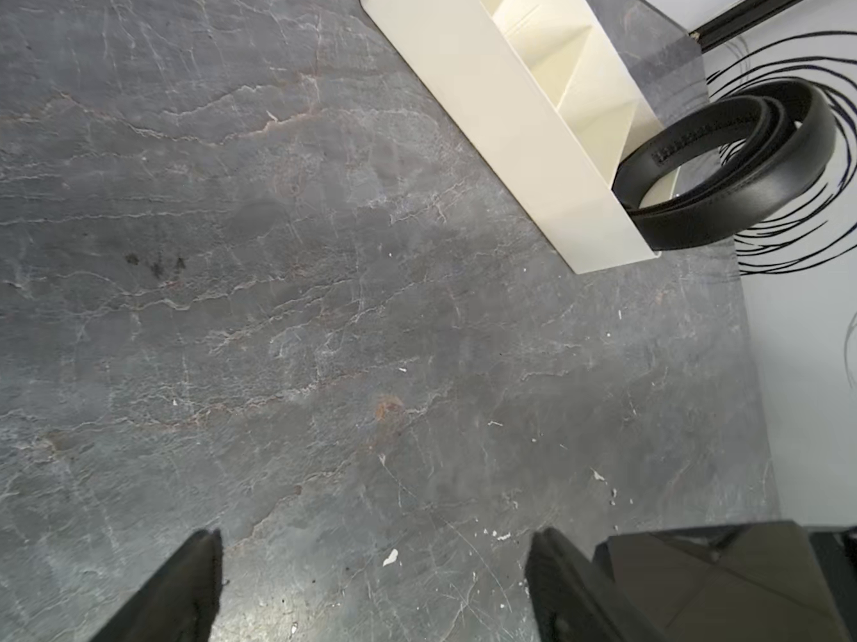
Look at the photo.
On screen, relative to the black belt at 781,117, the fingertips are lower.
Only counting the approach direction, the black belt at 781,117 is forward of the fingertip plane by 24.4 centimetres.
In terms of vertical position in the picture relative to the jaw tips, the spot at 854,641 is further down.
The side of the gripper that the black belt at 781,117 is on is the right.
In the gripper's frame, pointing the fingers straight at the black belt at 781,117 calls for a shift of 27.2 centimetres right and 6.0 centimetres up.
